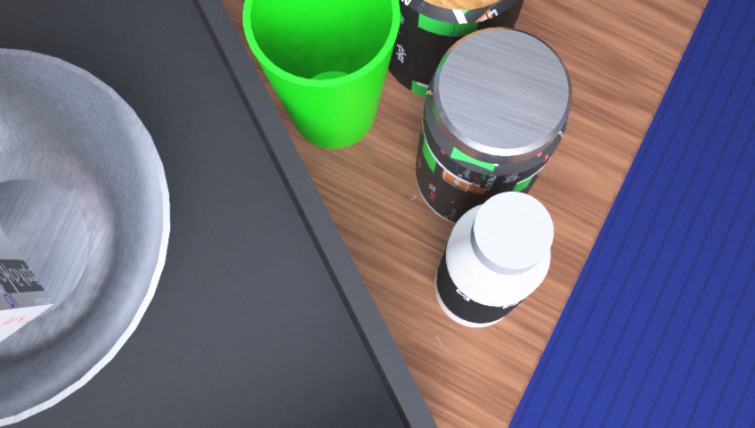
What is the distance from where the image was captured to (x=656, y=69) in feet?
1.482

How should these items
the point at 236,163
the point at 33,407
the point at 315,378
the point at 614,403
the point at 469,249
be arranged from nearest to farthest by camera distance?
the point at 469,249
the point at 33,407
the point at 315,378
the point at 236,163
the point at 614,403

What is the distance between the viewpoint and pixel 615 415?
1.092 meters

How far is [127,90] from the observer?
44.4 cm

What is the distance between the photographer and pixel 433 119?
341mm

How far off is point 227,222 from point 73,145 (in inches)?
3.54

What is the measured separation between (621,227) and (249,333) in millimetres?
861

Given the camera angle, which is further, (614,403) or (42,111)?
(614,403)

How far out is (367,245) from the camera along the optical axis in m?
0.425

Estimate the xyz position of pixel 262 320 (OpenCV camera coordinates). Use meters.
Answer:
(-0.059, 0.054, 0.411)

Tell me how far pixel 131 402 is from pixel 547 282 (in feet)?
0.722

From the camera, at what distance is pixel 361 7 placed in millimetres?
382

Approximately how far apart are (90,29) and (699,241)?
3.119 feet

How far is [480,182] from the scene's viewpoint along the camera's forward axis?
34.8cm

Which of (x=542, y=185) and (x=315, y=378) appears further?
(x=542, y=185)

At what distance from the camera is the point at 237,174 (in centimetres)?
43.2

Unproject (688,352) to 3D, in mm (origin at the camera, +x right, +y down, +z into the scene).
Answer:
(431, 192, 1115)
